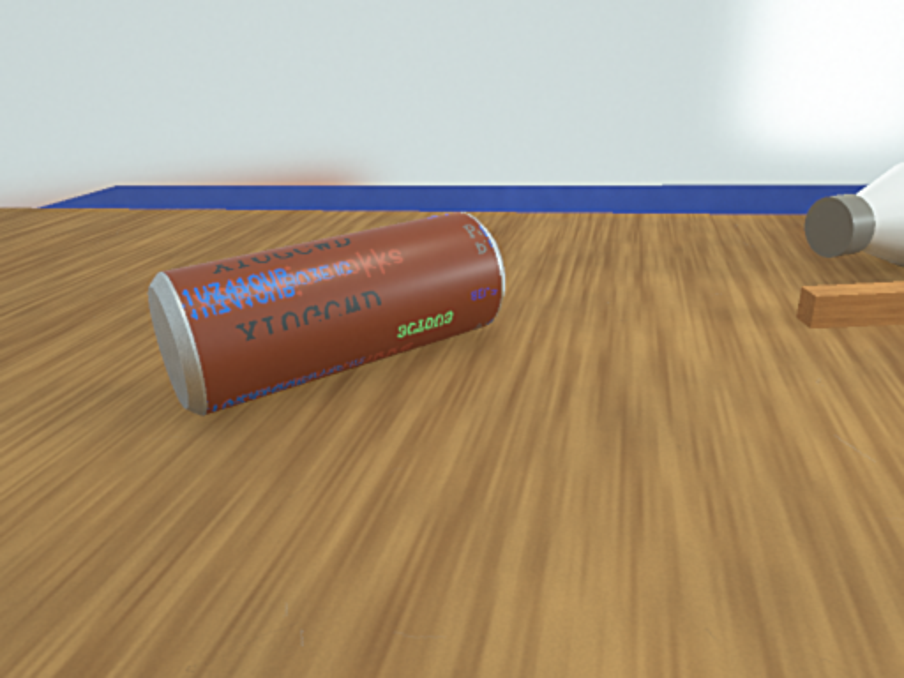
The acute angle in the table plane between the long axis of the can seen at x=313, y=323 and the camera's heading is 57°.
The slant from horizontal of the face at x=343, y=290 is 59°.
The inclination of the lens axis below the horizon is 24°.
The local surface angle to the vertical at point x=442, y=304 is 2°.
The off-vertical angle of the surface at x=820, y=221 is 0°.
